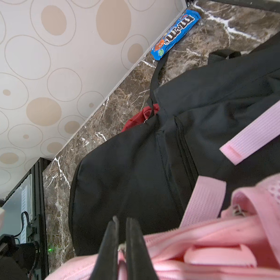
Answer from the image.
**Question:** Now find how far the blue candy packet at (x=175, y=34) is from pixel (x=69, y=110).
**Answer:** 388 mm.

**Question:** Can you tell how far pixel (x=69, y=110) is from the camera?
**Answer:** 528 mm.

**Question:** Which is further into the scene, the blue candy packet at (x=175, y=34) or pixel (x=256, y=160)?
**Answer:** The blue candy packet at (x=175, y=34).

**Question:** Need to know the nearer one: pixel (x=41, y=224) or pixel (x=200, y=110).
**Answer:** Pixel (x=200, y=110).

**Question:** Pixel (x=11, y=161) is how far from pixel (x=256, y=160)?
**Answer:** 712 mm.

